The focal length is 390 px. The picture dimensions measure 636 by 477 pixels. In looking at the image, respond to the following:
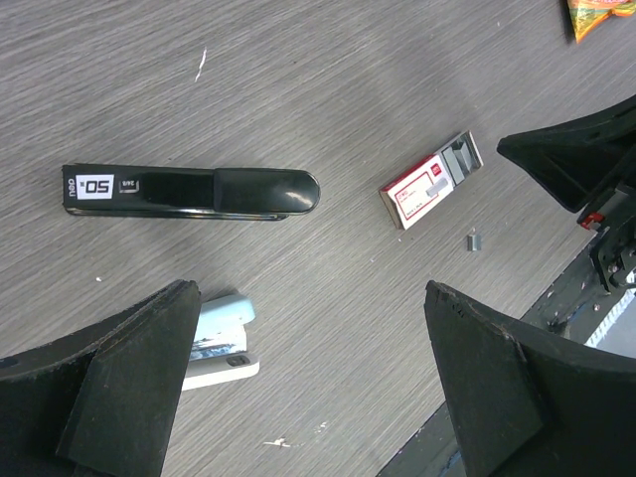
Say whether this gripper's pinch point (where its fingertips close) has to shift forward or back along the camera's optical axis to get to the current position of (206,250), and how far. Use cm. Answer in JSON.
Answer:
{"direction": "forward", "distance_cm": 12.8}

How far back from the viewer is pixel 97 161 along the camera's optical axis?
0.800 feet

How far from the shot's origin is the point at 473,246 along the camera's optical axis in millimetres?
394

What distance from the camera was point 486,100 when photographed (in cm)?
39.4

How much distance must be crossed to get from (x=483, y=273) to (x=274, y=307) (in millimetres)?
231

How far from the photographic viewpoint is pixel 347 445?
342 mm

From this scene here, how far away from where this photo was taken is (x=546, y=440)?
2.85 inches

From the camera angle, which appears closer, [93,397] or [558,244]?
[93,397]

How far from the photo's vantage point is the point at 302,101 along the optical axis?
0.30 meters

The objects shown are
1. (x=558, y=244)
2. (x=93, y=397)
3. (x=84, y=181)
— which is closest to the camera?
(x=93, y=397)

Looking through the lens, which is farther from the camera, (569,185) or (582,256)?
(582,256)

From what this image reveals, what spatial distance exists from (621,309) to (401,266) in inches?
15.39

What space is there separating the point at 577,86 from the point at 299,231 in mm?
399

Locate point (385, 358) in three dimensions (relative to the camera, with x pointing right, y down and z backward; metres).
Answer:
(0.060, 0.107, -0.355)

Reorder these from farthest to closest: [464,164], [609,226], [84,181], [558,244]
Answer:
[558,244]
[464,164]
[609,226]
[84,181]

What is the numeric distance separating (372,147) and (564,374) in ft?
0.94

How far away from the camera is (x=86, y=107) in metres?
0.24

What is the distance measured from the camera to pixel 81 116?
23.8cm

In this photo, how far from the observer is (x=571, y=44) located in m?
0.45

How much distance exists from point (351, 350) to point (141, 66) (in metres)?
0.27

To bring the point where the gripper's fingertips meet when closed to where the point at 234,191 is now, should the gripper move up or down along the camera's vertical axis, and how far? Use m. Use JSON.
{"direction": "up", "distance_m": 0.047}

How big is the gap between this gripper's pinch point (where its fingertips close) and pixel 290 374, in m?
0.19

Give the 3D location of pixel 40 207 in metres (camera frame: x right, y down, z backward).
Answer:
(-0.167, -0.020, -0.232)

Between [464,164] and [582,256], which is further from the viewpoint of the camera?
[582,256]

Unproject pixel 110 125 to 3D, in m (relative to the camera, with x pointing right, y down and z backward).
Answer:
(-0.132, -0.073, -0.246)

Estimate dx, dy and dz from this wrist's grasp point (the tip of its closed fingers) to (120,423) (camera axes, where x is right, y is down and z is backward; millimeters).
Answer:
(-42, 24, 61)

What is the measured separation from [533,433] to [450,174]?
0.32 metres
